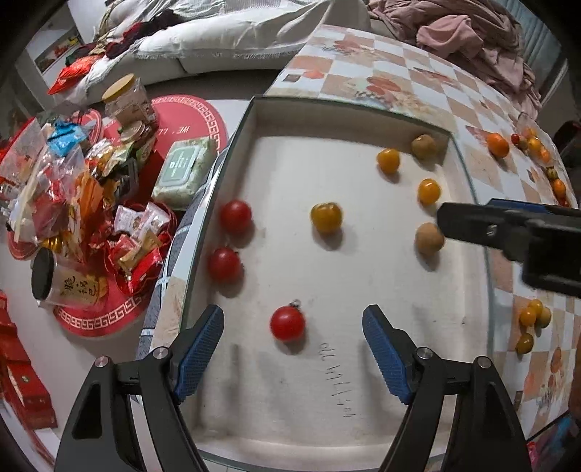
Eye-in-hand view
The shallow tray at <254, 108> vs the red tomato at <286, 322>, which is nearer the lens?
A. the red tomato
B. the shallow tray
A. the red tomato
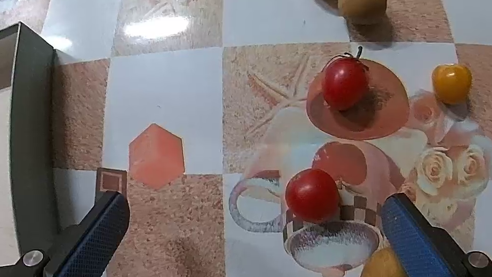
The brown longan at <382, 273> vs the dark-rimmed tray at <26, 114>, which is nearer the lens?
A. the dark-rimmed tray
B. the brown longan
B. the brown longan
